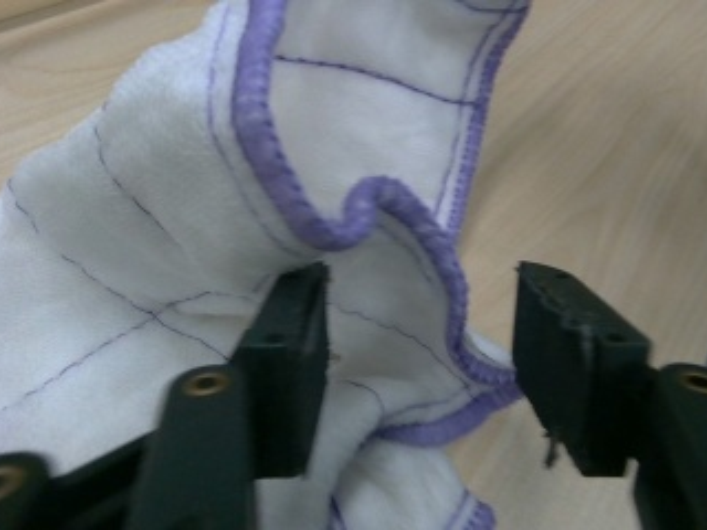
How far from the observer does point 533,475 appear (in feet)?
0.440

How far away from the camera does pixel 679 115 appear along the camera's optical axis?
0.811 feet

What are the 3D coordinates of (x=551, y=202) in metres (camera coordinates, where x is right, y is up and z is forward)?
(0.082, 0.026, 0.194)

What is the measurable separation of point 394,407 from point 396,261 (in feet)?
0.112

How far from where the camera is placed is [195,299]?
11.7 centimetres

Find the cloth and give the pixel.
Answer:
(171, 199)

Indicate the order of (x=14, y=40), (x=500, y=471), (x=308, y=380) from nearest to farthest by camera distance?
(x=308, y=380) → (x=500, y=471) → (x=14, y=40)

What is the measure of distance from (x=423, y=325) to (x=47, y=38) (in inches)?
7.29

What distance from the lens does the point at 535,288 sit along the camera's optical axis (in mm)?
89

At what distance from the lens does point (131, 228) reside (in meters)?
0.104

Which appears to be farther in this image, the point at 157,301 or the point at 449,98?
the point at 449,98

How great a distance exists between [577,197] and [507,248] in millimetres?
49

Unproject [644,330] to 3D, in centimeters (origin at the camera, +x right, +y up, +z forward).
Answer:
(10.6, -2.4, 16.8)

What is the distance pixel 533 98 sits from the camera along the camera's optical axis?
23.0 cm

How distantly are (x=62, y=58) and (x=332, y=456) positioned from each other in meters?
0.180

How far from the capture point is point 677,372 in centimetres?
6.4

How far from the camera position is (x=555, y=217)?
190 millimetres

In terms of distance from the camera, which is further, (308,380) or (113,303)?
(113,303)
